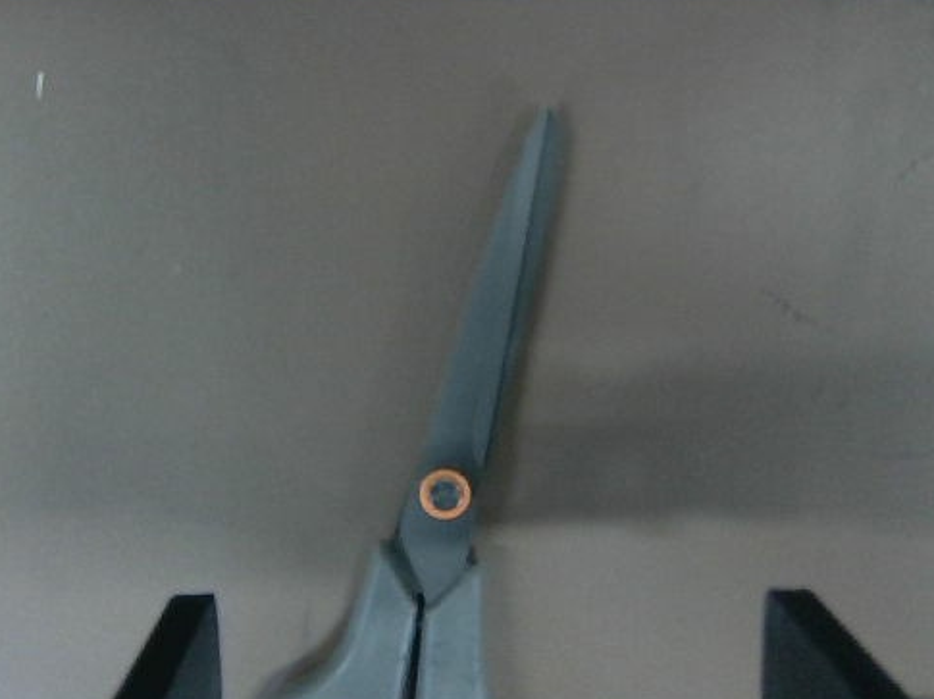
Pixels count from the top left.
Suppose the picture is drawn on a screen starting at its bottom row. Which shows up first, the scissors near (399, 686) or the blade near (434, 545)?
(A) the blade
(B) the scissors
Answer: (B)
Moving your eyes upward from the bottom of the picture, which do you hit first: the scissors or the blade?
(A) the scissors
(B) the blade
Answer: (A)
